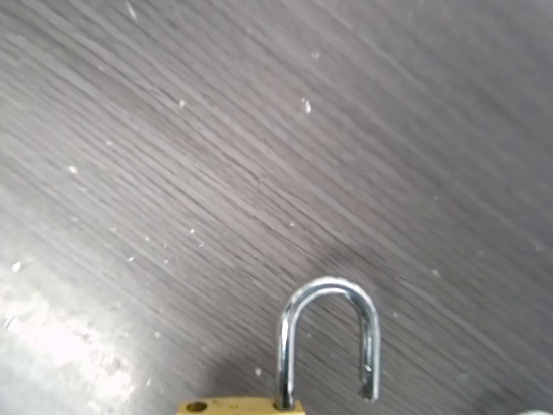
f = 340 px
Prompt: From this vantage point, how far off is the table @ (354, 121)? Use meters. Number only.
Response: 0.118

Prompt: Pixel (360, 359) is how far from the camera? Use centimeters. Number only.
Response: 10.5

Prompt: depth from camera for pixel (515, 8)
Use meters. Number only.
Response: 0.130

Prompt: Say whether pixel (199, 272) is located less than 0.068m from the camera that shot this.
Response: No

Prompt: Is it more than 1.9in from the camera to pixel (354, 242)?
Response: Yes

